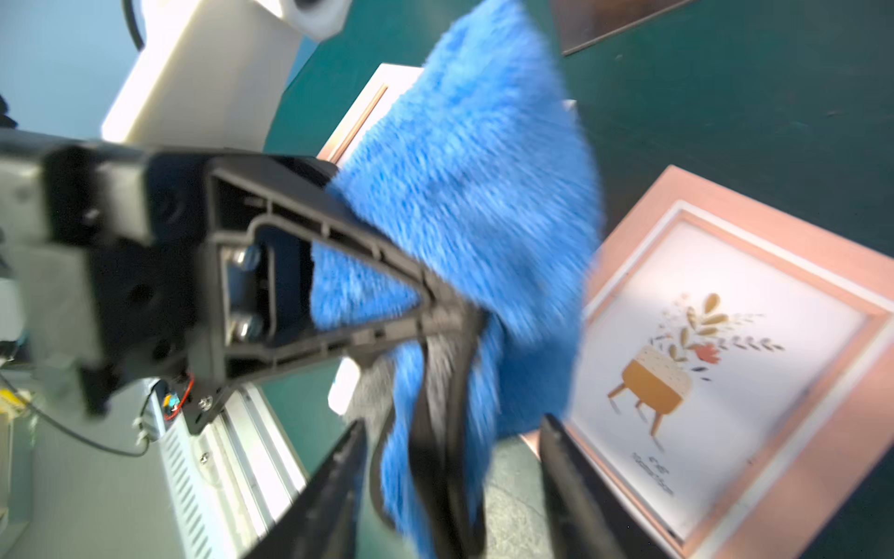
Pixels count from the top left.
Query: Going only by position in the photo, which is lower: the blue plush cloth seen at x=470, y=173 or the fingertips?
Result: the fingertips
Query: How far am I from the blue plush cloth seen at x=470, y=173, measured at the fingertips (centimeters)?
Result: approx 7.7 cm
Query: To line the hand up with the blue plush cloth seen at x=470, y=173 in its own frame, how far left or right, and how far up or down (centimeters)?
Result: right 0.6 cm / up 7.5 cm
